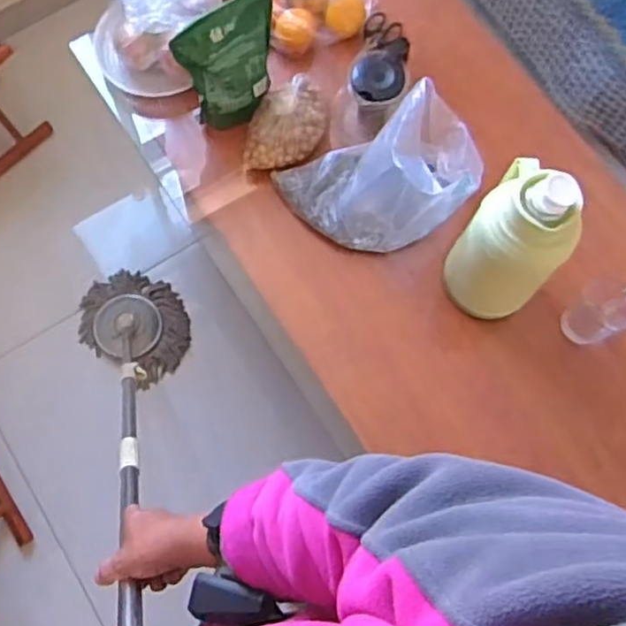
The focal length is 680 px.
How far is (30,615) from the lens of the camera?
126.9 centimetres

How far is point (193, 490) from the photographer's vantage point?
142.5cm

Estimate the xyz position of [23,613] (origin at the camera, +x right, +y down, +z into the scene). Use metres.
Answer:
(-0.571, 0.593, 1.266)

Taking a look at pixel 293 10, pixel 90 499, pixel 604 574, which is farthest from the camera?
pixel 90 499

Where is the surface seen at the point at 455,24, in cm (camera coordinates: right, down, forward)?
(23.1, -47.2, 118.6)

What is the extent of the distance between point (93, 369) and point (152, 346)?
14.0cm

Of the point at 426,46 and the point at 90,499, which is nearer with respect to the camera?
the point at 426,46

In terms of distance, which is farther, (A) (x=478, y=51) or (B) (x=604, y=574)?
(A) (x=478, y=51)

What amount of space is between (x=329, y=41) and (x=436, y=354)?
0.55 metres

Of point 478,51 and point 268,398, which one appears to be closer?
point 478,51

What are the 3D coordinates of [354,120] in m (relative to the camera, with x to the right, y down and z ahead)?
(0.064, -0.307, 1.132)

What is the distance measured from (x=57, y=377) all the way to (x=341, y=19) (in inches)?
35.98

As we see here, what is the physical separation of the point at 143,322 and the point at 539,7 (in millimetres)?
1063

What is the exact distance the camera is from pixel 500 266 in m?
0.89

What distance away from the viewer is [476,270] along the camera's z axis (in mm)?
927

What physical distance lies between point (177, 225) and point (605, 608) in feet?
4.84

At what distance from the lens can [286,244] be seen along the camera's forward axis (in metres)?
1.08

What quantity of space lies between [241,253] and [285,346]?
0.532 ft

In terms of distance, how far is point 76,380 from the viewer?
4.774ft

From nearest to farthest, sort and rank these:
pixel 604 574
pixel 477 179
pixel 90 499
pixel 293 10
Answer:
pixel 604 574, pixel 477 179, pixel 293 10, pixel 90 499

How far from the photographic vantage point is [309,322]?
41.88 inches

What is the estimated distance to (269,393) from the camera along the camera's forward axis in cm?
146.1

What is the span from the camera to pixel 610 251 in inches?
43.87
